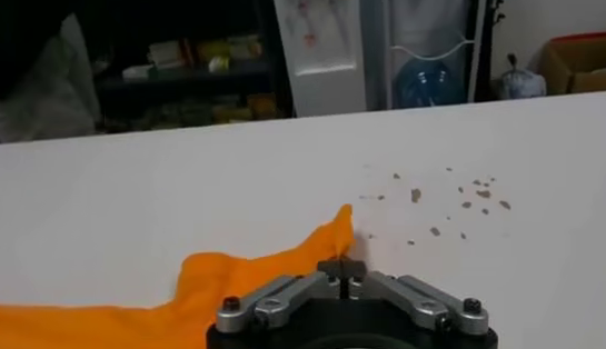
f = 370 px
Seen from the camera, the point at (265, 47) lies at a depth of 159.5 cm.
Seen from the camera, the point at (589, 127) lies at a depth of 34.0 cm.
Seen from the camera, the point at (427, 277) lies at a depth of 24.5 cm.
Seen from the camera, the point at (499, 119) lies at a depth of 37.6 cm.
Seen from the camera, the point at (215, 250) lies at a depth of 30.1 cm.
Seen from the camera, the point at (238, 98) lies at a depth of 184.3 cm.
